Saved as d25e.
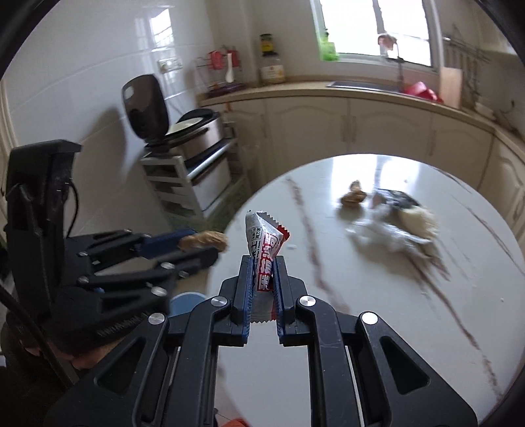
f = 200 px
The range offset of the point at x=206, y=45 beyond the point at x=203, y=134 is 8.2 inches.
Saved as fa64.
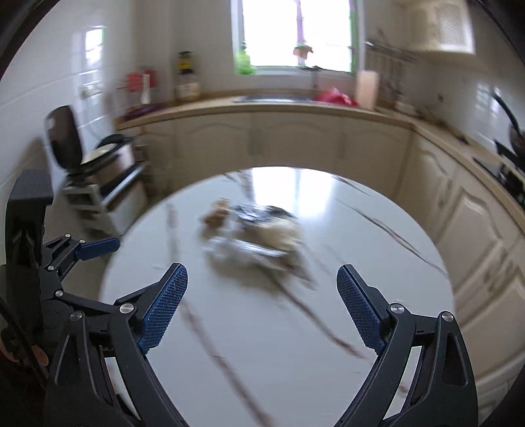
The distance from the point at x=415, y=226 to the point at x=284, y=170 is 13.0 inches.
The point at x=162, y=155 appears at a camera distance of 41.8 inches.
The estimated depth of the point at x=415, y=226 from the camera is 12.5 inches.
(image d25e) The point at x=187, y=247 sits 6.1 inches from the camera.
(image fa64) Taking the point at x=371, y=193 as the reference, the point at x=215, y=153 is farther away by 24.8 inches.
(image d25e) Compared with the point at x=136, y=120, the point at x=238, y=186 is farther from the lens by 20.5 inches.
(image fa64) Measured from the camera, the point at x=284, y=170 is 19.4 inches away.
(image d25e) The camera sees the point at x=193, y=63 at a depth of 38.4 inches.
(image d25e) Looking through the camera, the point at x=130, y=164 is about 31.7 inches away.
